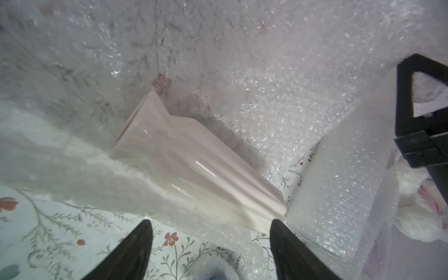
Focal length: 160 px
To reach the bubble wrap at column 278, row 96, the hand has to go right.
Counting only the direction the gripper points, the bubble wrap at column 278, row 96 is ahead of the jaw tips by 13.6 cm.
